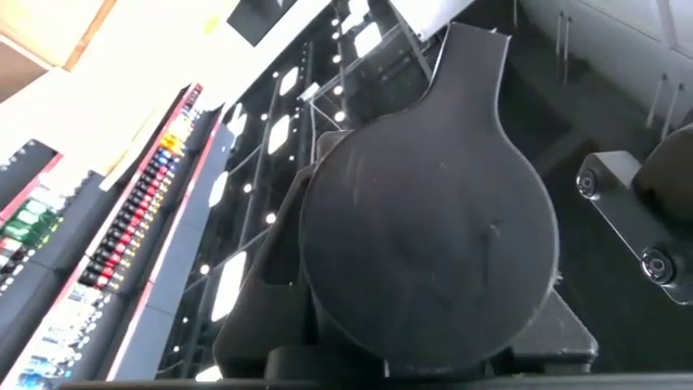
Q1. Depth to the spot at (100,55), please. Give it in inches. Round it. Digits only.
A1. 27

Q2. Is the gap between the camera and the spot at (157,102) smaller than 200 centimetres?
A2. Yep.

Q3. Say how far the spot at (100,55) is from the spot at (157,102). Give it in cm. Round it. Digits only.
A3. 20

